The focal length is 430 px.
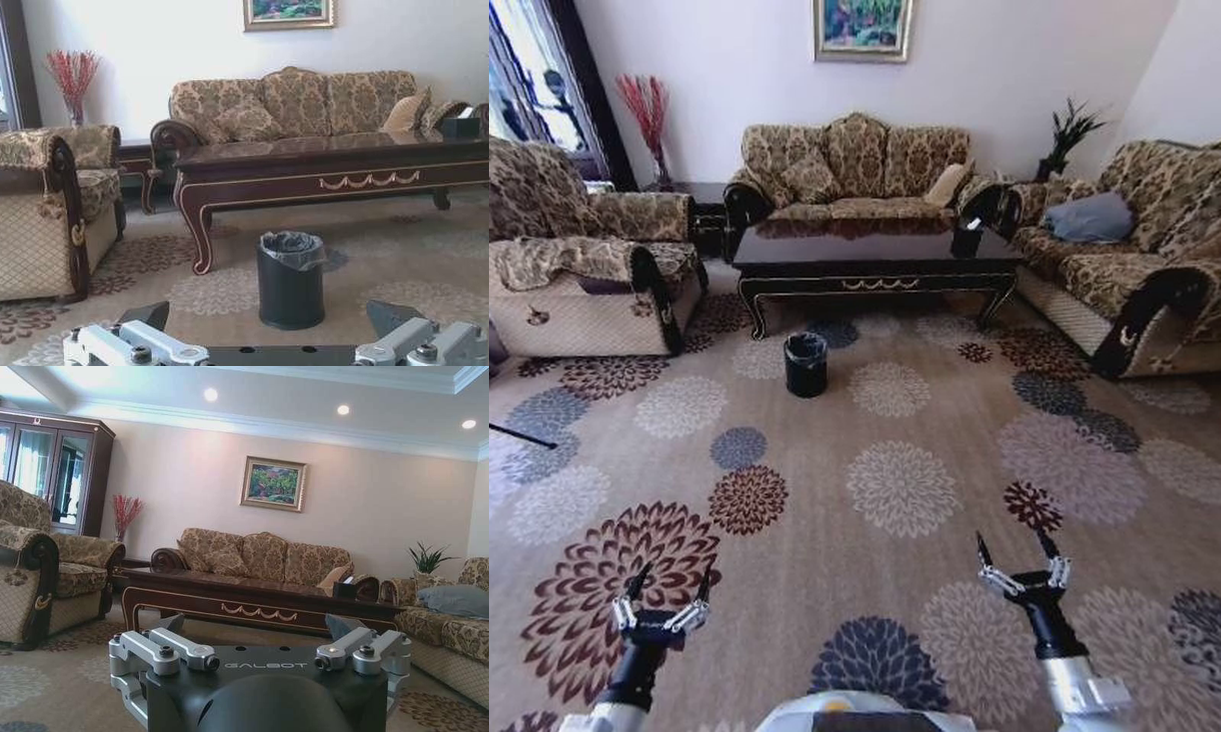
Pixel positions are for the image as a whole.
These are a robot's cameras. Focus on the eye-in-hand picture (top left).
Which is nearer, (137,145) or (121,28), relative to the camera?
(137,145)

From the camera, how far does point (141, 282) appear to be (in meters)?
1.85

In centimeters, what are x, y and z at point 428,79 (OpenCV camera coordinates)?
(168.3, -94.0, 395.0)

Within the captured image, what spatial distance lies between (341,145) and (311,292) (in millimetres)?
863

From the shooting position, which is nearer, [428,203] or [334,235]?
[334,235]

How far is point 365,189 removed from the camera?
6.179ft

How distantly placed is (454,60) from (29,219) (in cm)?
381.5

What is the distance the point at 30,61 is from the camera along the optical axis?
360.3cm

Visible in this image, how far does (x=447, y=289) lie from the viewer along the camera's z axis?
5.131ft

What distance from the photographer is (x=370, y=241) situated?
219.6 cm

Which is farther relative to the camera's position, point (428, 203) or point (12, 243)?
point (428, 203)

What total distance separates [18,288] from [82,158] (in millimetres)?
848

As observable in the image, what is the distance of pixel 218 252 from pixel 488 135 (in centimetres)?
141.1

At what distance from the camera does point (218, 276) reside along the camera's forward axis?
184.6 cm

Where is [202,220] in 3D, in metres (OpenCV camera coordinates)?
(-0.177, 0.164, 1.848)

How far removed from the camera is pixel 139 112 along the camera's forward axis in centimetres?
378.5

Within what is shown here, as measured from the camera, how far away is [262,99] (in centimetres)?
357.4
